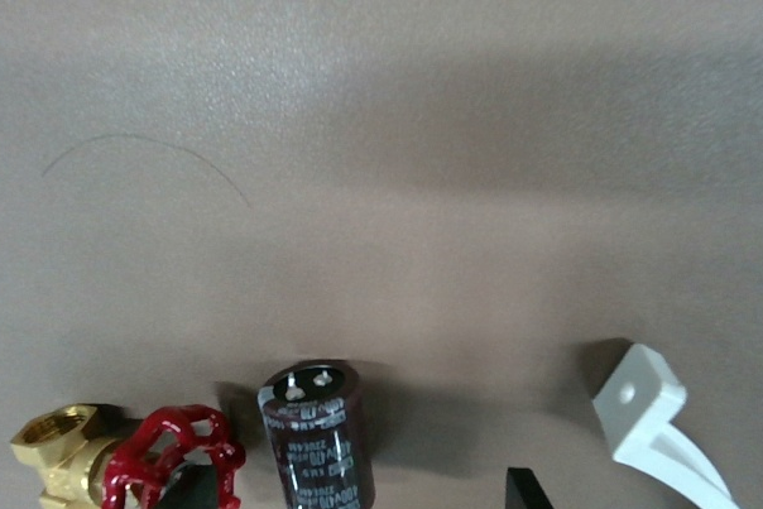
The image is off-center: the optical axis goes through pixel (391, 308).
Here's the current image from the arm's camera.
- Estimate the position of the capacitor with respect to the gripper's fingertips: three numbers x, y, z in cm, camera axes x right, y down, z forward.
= (-1.1, -2.4, -2.8)
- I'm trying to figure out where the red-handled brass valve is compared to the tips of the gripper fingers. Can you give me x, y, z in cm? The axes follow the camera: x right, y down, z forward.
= (-6.2, -2.0, -3.1)
